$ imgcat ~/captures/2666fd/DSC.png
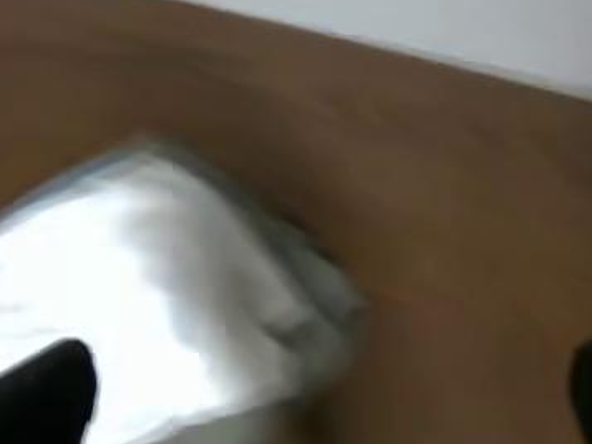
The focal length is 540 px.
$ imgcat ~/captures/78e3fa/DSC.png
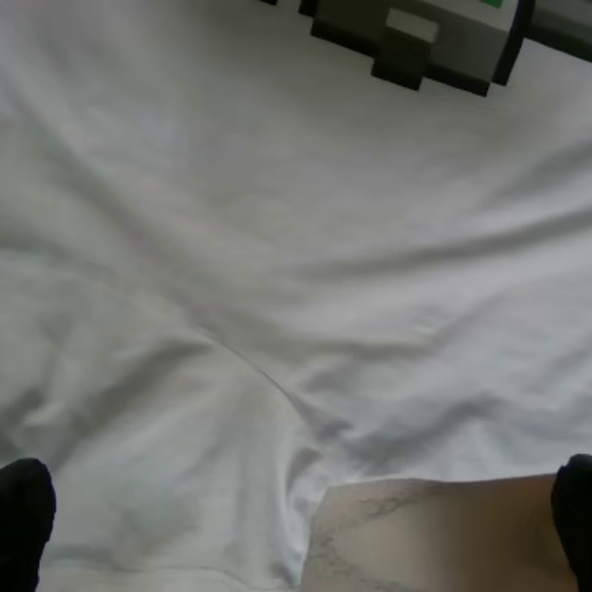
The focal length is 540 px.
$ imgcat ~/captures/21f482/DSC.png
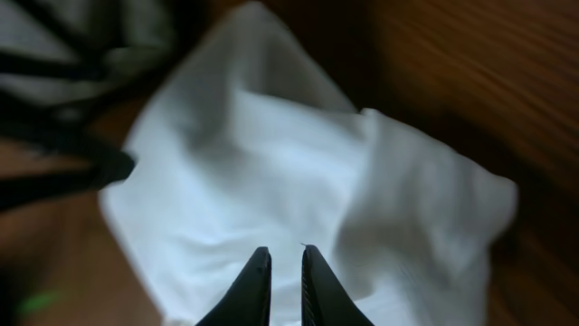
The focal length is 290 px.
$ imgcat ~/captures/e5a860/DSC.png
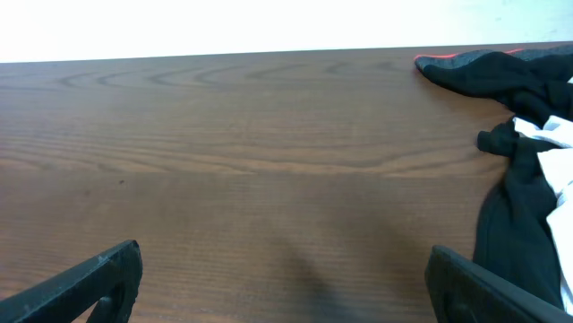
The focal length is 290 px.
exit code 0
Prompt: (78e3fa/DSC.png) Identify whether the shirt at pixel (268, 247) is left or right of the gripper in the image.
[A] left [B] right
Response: [A] left

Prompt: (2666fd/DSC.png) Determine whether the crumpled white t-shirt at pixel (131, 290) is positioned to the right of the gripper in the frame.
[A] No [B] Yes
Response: [A] No

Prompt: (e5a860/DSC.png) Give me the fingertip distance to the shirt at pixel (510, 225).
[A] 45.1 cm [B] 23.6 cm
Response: [B] 23.6 cm

